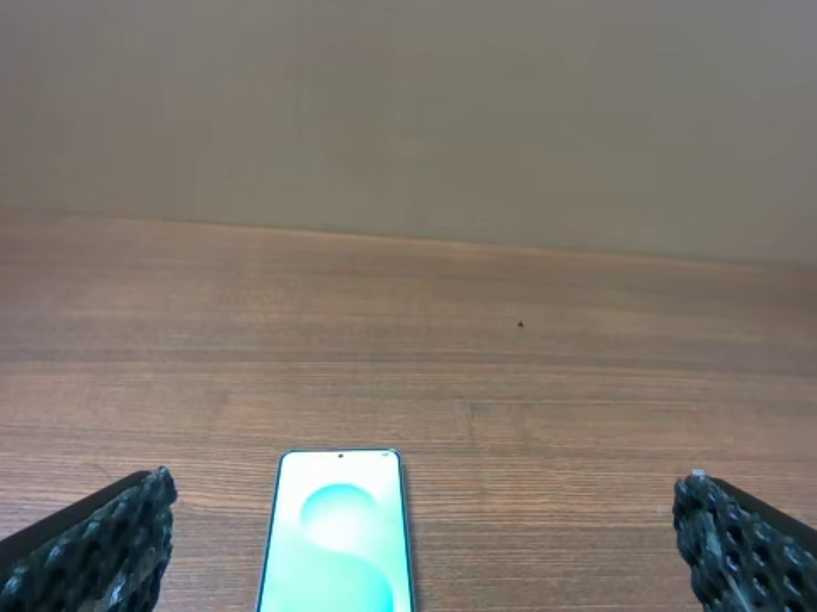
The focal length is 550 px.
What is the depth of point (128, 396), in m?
0.354
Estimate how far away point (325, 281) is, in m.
0.516
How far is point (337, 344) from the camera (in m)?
0.430
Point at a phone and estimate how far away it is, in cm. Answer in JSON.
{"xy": [337, 555], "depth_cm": 26.4}
